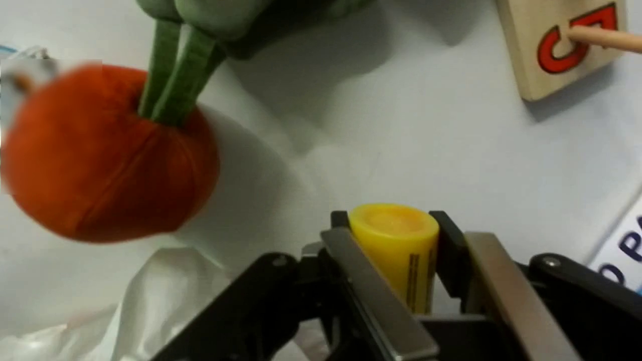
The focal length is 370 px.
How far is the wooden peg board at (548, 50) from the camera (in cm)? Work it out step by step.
Physical span ~ 5.7 cm
Edges: (509, 50), (618, 50)
Span in pixels = 618 - 509 = 109 px
Distance = focal length * physical span / span in pixels = 370 * 5.7 / 109 = 19.3 cm
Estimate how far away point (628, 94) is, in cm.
21.8
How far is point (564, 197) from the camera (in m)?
0.249
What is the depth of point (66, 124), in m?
0.128
